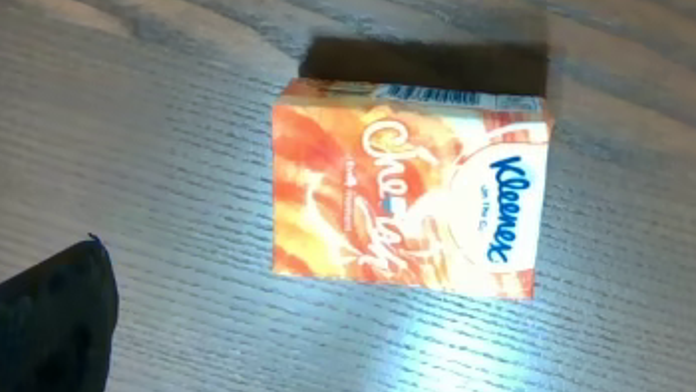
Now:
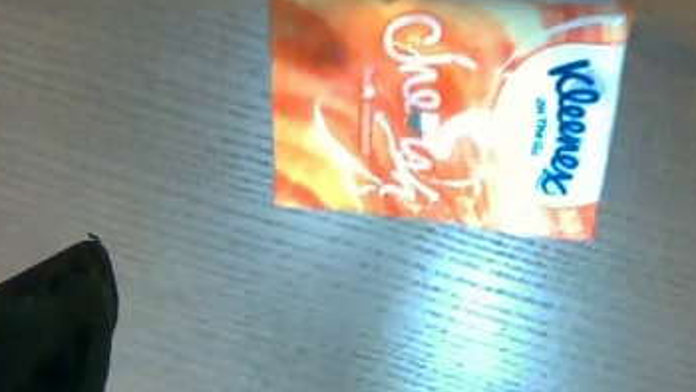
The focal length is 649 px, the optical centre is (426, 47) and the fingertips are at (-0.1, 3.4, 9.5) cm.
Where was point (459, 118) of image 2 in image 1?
[422, 201]
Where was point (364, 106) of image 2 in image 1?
[347, 192]
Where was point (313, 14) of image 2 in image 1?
[308, 119]
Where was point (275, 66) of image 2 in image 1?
[276, 159]
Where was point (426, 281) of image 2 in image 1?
[398, 340]
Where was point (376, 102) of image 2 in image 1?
[357, 189]
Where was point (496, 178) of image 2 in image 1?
[451, 249]
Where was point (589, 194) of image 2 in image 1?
[526, 261]
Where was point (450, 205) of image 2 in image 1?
[416, 272]
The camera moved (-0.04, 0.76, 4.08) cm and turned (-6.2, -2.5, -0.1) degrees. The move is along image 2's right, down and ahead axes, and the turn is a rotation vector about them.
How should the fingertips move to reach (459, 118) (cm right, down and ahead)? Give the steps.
In image 1: (422, 201)
Lens distortion: small, but the point shifts too little to triangulate reliably
Estimated depth ≈ 13.7 cm
Right of the camera = (x - centre x) × depth / focal length = (459 - 426) × 13.7 / 649 = 0.7 cm
Down from the camera = (y - centre y) × depth / focal length = (118 - 47) × 13.7 / 649 = 1.5 cm
From the fingertips = (right, down, depth) - fingertips = (0.7, 1.5, 13.7) - (-0.1, 3.4, 9.5) = (0.8, -1.9, 4.2) cm
Would closing now pinch that exact spot? no
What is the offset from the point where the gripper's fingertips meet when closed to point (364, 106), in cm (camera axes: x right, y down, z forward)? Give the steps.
In image 1: (347, 192)
Lens distortion: small
Without the rotation = (347, 192) rotated by (6.2, 2.5, 0.1) degrees = (377, 119)
Parallax in x = 377 - 364 = 13 px
Pixels from centre = 377 - 426 = -49 px
Depth = (focal length × move right - pixels from centre × move ahead) / parallax = (649 × (-0.04) - (-49) × 4.08) / 13 = (-25.96 - (-199.92)) / 13 = 173.96 / 13 = 13.4 cm
Right of the camera = (x - centre x) × depth / focal length = (364 - 426) × 13.4 / 649 = -1.3 cm
Down from the camera = (y - centre y) × depth / focal length = (106 - 47) × 13.4 / 649 = 1.2 cm
From the fingertips = (right, down, depth) - fingertips = (-1.3, 1.2, 13.4) - (-0.1, 3.4, 9.5) = (-1.2, -2.2, 3.9) cm
Would closing now pinch that exact spot? no
